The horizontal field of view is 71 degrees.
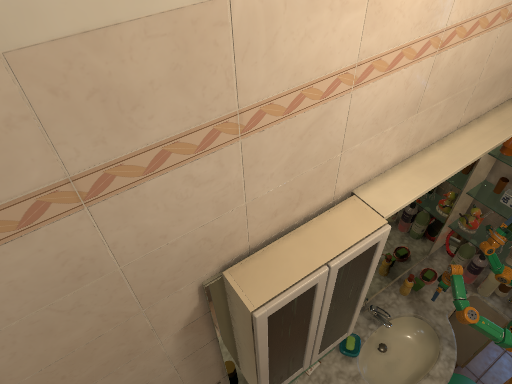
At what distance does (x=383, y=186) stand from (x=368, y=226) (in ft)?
0.642

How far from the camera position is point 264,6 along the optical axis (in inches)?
24.63

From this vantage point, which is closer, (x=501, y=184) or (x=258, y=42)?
(x=258, y=42)

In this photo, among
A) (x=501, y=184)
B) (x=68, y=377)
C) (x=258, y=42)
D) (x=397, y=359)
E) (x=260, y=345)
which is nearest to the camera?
(x=258, y=42)

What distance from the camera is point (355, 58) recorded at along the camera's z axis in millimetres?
843

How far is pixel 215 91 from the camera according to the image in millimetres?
671

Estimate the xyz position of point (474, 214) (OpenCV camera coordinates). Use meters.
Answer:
(1.252, 0.129, 2.064)

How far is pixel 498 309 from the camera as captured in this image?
2.125 m

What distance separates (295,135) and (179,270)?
45.5 centimetres

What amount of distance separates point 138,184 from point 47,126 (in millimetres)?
199

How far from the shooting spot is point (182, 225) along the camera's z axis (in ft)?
2.751

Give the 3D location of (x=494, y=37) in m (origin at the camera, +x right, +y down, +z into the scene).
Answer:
(0.779, -0.505, 1.176)

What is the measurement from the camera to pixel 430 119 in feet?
4.138

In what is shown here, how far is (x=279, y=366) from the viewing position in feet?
4.377

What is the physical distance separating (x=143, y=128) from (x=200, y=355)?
0.984 metres

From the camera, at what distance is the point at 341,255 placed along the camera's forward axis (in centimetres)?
105.2

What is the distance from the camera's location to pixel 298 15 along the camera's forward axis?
67.8cm

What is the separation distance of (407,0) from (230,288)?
33.46 inches

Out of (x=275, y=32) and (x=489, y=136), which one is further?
(x=489, y=136)

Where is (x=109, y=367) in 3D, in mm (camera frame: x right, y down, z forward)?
(-412, 494, 1014)

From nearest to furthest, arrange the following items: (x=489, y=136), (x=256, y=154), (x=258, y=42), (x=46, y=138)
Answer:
(x=46, y=138) < (x=258, y=42) < (x=256, y=154) < (x=489, y=136)

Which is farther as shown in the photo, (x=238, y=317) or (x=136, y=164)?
(x=238, y=317)

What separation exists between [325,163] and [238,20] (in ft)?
1.723
